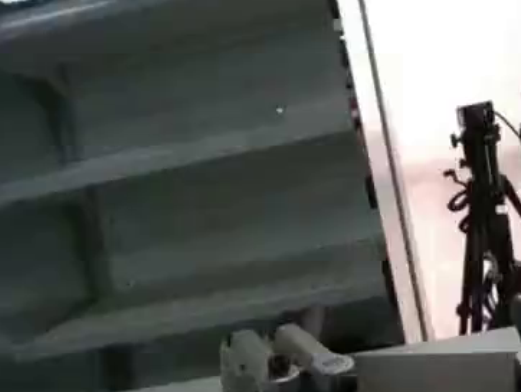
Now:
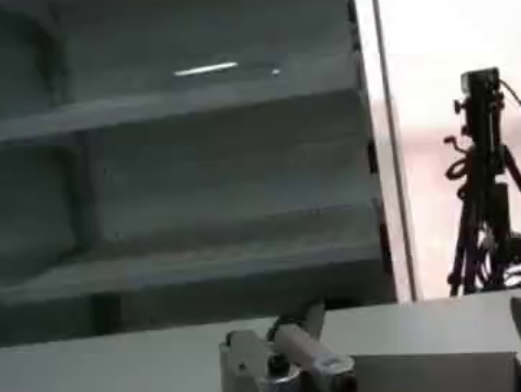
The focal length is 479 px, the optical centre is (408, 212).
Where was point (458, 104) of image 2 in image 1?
[454, 138]
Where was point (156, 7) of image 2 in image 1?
[159, 63]
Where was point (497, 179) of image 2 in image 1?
[498, 209]
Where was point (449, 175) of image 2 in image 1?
[451, 206]
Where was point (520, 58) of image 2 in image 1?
[514, 88]
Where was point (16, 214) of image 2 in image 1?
[28, 270]
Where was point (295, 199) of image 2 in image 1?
[301, 240]
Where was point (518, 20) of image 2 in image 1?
[510, 52]
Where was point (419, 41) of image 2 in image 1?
[414, 78]
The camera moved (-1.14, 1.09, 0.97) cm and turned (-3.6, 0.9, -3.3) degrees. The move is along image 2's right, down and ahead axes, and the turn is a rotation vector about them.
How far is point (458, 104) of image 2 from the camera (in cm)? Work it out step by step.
Match in image 1: (454, 138)
Lens distortion: small
Without the rotation = (454, 138) rotated by (3.6, -0.9, 3.3) degrees = (452, 110)
Disparity in x = 452 - 458 = -6 px, too small to triangulate
Estimated depth ≈ 113.1 cm
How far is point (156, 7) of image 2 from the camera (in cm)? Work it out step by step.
Match in image 1: (159, 63)
Lens distortion: small
Without the rotation = (159, 63) rotated by (3.6, -0.9, 3.3) degrees = (154, 13)
Disparity in y = 13 - 7 = 6 px, too small to triangulate
Estimated depth ≈ 132.8 cm
